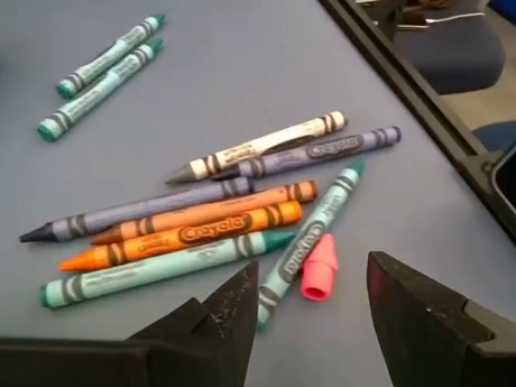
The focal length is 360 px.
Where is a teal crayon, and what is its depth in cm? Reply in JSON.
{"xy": [64, 292], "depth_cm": 12.3}
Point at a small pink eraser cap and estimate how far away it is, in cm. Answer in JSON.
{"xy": [321, 261], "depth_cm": 12.9}
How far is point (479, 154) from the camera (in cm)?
17.5
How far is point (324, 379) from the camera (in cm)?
11.7
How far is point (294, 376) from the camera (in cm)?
11.7
